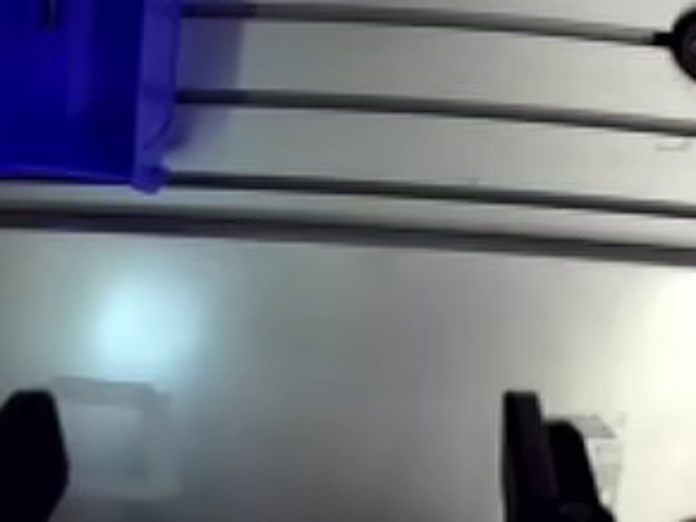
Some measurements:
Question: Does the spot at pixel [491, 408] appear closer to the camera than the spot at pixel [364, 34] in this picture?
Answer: No.

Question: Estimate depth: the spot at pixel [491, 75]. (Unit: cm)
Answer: 49.4 cm.

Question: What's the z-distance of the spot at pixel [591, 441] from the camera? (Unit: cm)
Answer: 56.4 cm.

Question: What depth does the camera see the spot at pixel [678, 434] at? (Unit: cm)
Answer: 56.4 cm.

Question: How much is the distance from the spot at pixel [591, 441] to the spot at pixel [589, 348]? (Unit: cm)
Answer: 6.5 cm.

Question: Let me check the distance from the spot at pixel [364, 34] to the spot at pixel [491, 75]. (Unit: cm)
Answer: 7.3 cm.

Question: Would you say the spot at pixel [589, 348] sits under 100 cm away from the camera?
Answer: Yes.

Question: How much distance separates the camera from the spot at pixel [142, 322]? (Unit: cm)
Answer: 56.1 cm.

